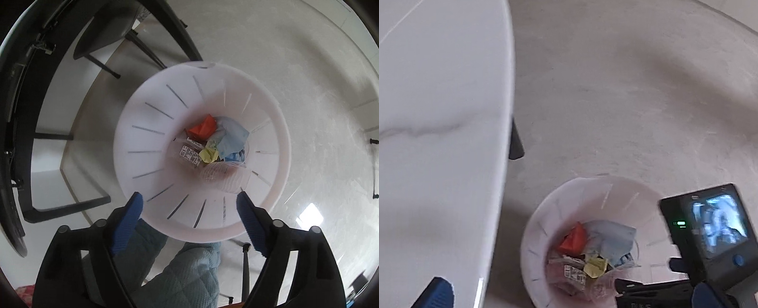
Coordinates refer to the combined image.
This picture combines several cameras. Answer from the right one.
Query: Need the farther of the spot at (585, 181) and the pale floor at (651, 82) from the camera.
Result: pale floor at (651, 82)
Query: Tell me the distance from the viewpoint to the spot at (526, 103). (Unit: cm) No need to be exact.
Result: 114
Query: Can you tell how far the spot at (466, 286) is from the camera (cm)? No need to be exact.
Result: 17
